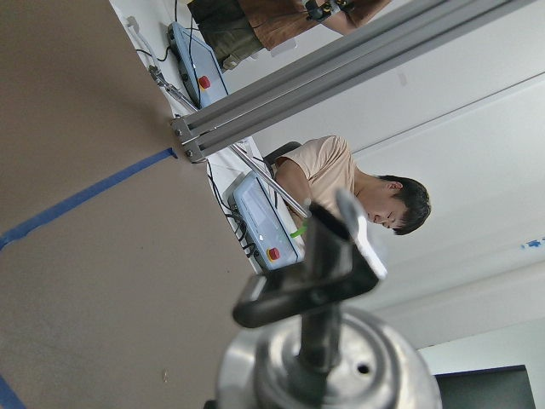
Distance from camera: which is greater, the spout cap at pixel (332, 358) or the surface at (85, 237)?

surface at (85, 237)

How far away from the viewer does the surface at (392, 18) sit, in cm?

46.4

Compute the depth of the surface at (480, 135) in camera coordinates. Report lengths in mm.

2306

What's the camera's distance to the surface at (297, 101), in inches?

20.0

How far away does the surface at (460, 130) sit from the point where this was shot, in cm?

231.5

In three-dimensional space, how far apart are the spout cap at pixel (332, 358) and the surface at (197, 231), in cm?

34.9

